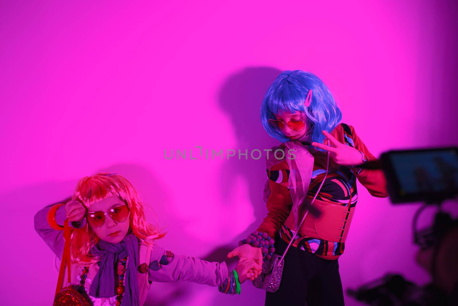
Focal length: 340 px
Along the viewing direction, how far away is the colorful patterned top (cm)? A rough figure will do. Don't use digits. one hundred thirteen centimetres
How far would I have to move to get from the beaded bracelet at <261, 243> to the colorful patterned top at <327, 194> in a straight line (cm)? A rough figure will do. Don't use digits. twenty-nine centimetres
How far into the scene is pixel <203, 249>, counting from the camera (cm)? A rough figure will do. Don't use digits. one hundred thirty-five centimetres
